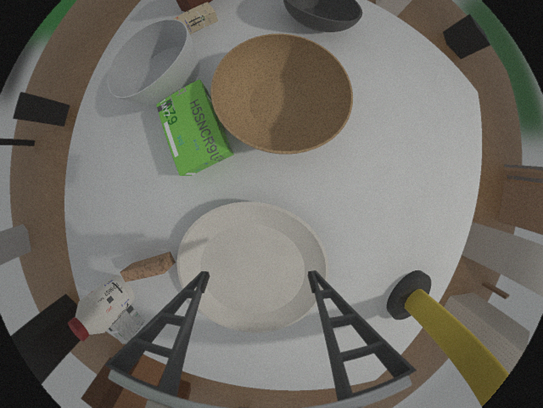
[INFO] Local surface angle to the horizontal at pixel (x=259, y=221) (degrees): 26
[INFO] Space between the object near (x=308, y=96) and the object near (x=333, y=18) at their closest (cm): 4.7
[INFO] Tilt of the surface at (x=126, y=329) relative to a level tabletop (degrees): 90
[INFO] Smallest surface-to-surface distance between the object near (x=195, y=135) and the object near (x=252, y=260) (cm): 4.2
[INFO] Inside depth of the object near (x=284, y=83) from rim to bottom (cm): 4.3
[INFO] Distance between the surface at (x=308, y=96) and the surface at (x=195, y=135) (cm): 12.2
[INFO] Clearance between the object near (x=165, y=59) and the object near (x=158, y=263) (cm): 16.9
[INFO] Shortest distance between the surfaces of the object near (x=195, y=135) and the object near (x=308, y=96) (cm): 0.8
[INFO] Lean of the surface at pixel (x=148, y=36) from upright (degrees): 4
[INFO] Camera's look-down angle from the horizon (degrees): 81
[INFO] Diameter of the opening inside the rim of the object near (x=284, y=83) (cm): 11.9
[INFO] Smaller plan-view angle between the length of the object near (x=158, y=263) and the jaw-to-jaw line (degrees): 18
